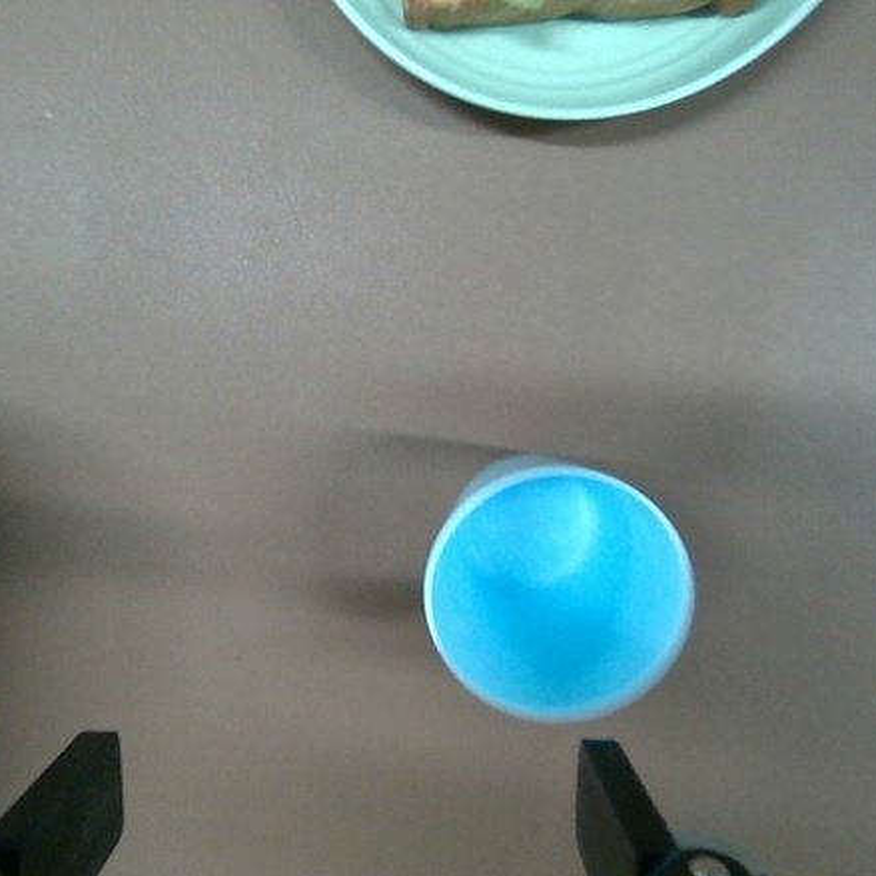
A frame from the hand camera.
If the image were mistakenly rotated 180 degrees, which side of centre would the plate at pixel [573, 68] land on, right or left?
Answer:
left
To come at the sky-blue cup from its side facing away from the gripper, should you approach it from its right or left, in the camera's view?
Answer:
right
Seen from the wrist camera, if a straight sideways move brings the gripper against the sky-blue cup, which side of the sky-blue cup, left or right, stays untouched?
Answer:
right
